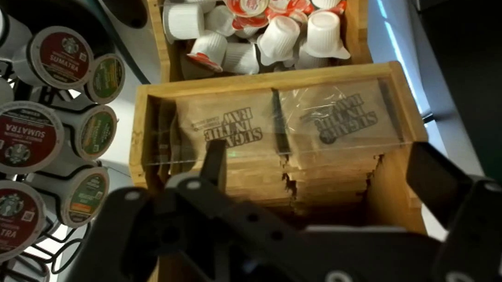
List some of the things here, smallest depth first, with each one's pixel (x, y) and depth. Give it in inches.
- brown sugar packet: [337, 124], 8.2 in
- brown sugar packet: [245, 120], 8.3 in
- coffee pod: [79, 197], 10.3 in
- coffee pod: [58, 57], 10.4 in
- white creamer cup: [185, 21], 10.8 in
- coffee pod: [208, 51], 11.3 in
- coffee pod: [324, 40], 11.4 in
- coffee pod: [276, 44], 11.5 in
- coffee pod: [93, 126], 11.6 in
- coffee pod: [220, 20], 11.6 in
- coffee pod: [240, 58], 12.3 in
- coffee pod: [107, 81], 12.9 in

